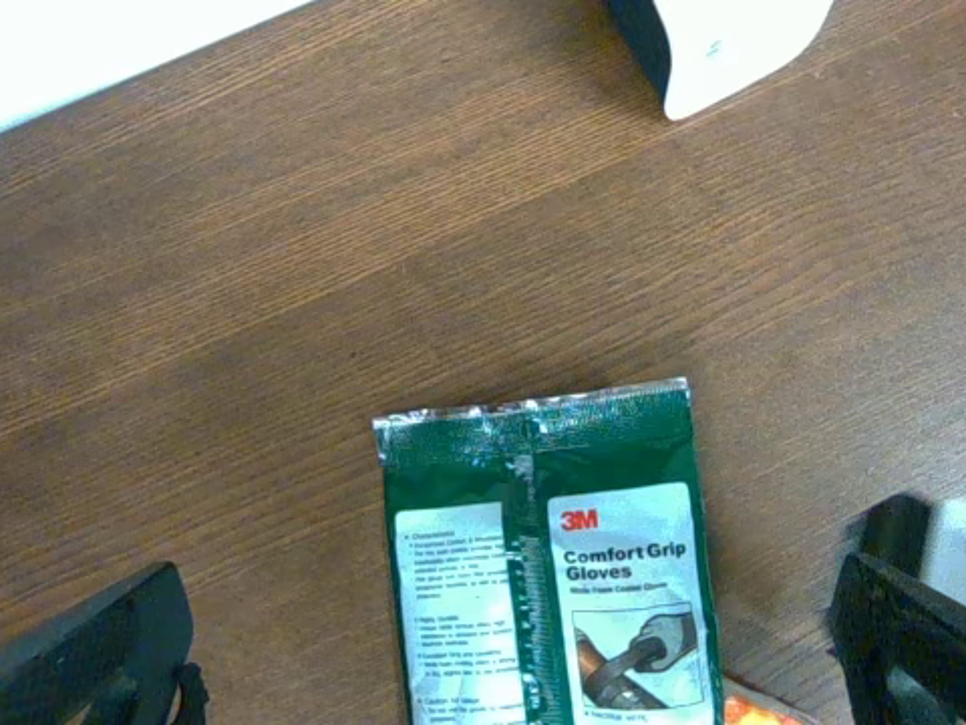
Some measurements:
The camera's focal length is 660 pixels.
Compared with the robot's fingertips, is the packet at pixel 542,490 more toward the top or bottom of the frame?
Top.
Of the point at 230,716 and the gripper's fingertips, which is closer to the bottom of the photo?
The point at 230,716.
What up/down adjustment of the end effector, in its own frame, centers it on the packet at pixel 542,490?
Down by 10.2cm.
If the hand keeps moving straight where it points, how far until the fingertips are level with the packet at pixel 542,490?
16.0cm.
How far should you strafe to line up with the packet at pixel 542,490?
Right by 1.2cm.
